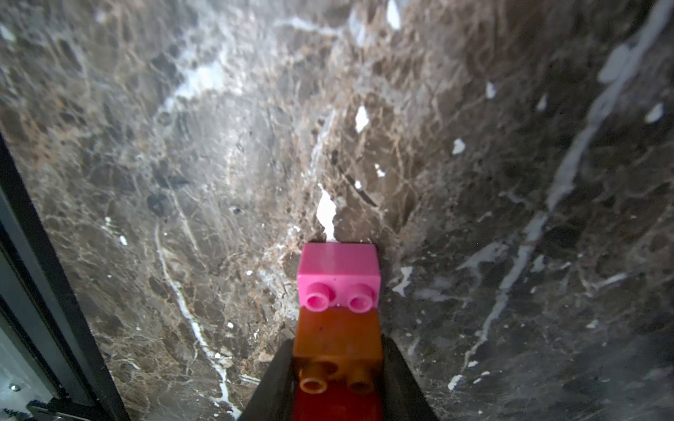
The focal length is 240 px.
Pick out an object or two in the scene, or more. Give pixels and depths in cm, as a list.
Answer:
- orange brick (337, 337): 8.3 cm
- pink brick (337, 277): 8.8 cm
- red brick (337, 404): 8.0 cm

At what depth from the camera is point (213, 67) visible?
2.96 inches

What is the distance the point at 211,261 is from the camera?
120 mm

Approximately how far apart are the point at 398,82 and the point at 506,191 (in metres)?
0.05

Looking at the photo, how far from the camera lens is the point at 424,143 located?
0.264 ft

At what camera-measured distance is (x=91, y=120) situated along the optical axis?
0.291ft

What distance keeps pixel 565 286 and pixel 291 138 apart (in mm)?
132

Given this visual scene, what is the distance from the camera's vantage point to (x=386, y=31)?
6.6cm

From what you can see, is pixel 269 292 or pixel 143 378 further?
pixel 143 378

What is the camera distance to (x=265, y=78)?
0.07 meters

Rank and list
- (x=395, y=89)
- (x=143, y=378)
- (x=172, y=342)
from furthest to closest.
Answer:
(x=143, y=378) > (x=172, y=342) > (x=395, y=89)

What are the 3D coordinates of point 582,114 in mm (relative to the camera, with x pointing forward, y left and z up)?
(71, -75, 29)

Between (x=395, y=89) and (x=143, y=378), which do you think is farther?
(x=143, y=378)

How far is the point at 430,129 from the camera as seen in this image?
7.8 cm

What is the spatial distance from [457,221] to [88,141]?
14.9 cm

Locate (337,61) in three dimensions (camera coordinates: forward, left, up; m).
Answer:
(0.071, -0.001, 0.043)

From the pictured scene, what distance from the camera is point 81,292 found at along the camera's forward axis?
5.75 inches
